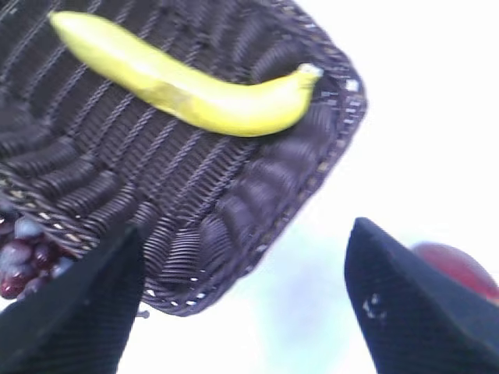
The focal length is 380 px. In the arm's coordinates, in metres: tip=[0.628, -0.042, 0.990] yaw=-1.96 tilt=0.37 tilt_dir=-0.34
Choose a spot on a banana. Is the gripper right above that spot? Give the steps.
Banana: at (196, 86)
Where the gripper would land: (247, 200)
Error right in the image ≈ -0.034 m
Error up in the image ≈ 0.075 m
Image right, in the arm's axes = (cos(yaw), sin(yaw)) = (cos(-1.96), sin(-1.96)) = (-0.379, -0.925)
Image up, in the arm's axes = (-sin(yaw), cos(yaw)) = (0.925, -0.379)
Move = error right × image right + error up × image up = -0.034 × (-0.379, -0.925) + 0.075 × (0.925, -0.379) = (0.082, 0.003) m
New position = tip + move = (0.628, -0.042) + (0.082, 0.003) = (0.710, -0.039) m
Distance to move = √(0.082² + 0.003²) = 0.082 m
Lined up (within 0.02 m)? 0.082 ≥ 0.02, so no
